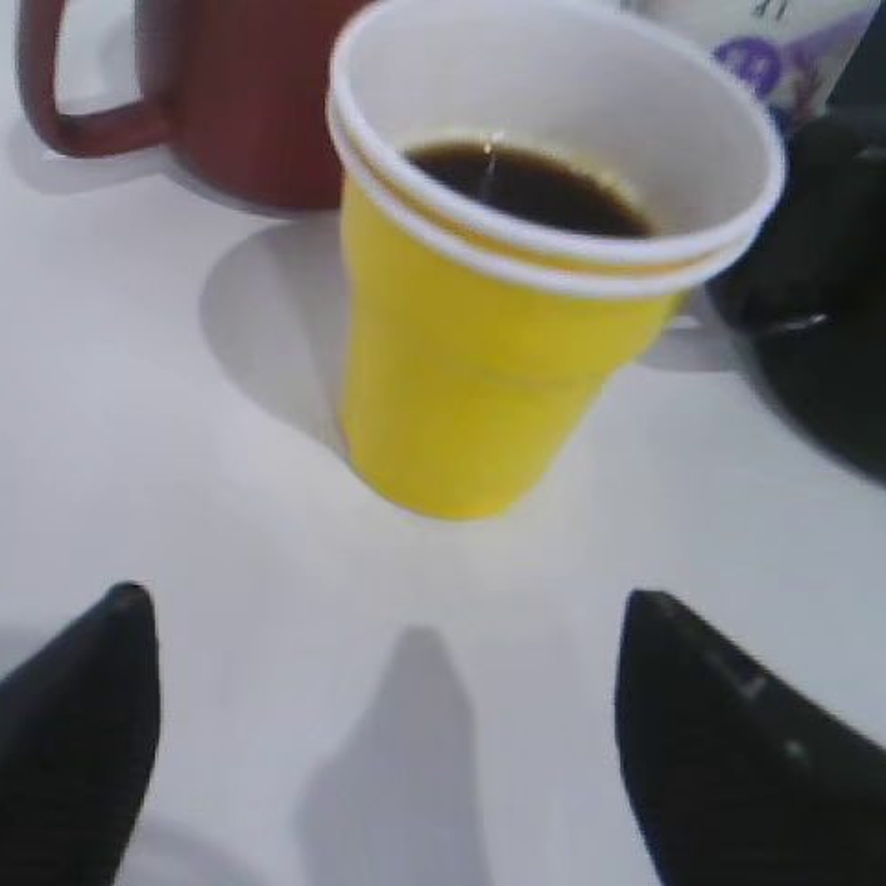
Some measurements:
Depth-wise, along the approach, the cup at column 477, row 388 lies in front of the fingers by 5 cm.
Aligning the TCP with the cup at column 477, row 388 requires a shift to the right.
